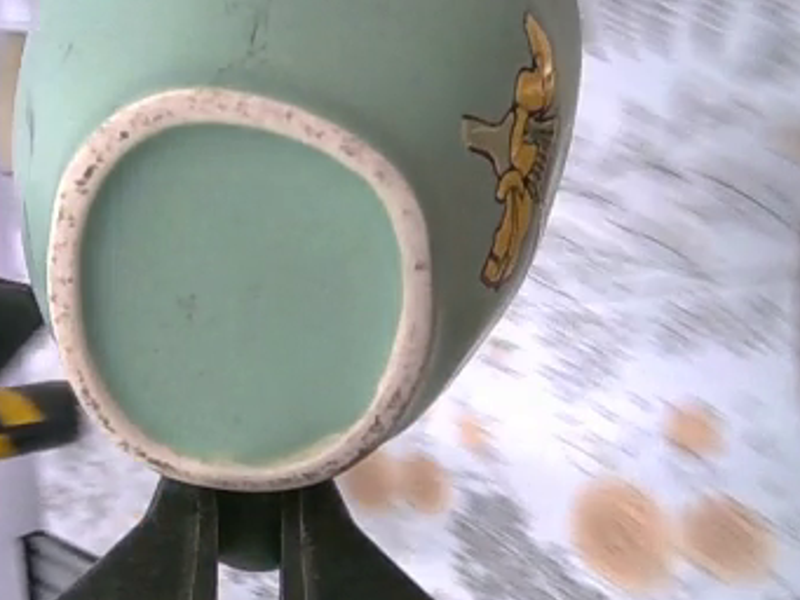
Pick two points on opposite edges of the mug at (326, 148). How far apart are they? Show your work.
Real size ≈ 6.3 cm
Endpoints: (23, 73), (551, 205)
Size in the image = sqrt((551 - 23)^2 + (205 - 73)^2) = 544 px
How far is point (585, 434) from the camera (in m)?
0.357
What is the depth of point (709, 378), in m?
0.313
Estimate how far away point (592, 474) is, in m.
0.356
